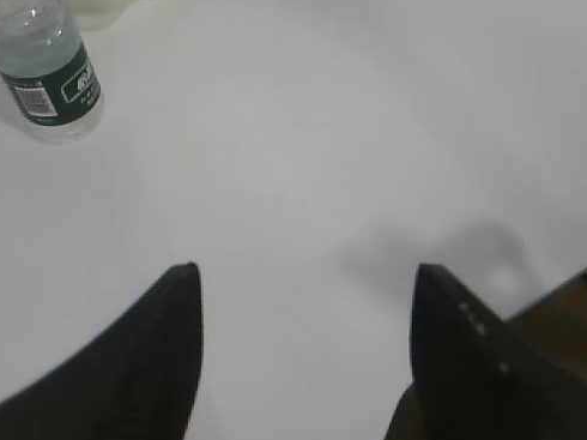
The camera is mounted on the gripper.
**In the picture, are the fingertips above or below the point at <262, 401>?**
above

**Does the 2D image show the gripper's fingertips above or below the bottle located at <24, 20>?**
below

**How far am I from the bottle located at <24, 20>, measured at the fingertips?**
32.3 centimetres

